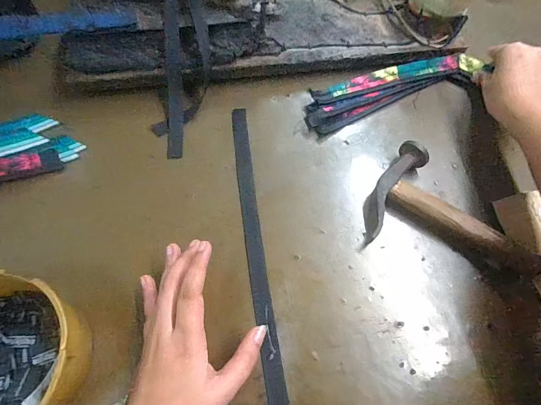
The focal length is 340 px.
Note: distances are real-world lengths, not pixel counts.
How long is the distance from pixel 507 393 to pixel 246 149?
1.113 feet

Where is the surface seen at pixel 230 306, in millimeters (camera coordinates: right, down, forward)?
(-37, 96, 309)

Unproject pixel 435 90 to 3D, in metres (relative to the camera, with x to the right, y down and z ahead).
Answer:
(0.215, -0.146, 0.437)

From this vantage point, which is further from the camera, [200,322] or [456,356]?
[456,356]

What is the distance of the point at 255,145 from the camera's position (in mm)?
392

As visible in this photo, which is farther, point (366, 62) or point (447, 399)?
point (366, 62)

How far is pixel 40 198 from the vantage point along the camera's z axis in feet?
1.175

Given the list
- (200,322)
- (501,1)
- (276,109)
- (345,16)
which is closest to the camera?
(200,322)

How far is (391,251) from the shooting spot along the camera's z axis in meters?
0.343

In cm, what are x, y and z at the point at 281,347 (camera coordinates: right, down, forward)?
(1.0, 12.9, 29.8)

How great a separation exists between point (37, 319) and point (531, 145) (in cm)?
47.1

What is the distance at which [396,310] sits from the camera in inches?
12.47

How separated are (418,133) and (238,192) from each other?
0.235 m

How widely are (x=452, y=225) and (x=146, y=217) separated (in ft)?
1.028

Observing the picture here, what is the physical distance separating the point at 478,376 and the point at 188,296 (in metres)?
0.261

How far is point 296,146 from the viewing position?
395mm

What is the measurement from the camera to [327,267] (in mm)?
330

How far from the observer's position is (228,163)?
383 millimetres

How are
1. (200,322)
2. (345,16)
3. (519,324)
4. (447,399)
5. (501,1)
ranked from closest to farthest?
(200,322) < (447,399) < (519,324) < (345,16) < (501,1)

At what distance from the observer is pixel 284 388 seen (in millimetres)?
284

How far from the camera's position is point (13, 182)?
13.99 inches

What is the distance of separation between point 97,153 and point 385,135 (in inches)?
13.46

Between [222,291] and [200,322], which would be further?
[222,291]
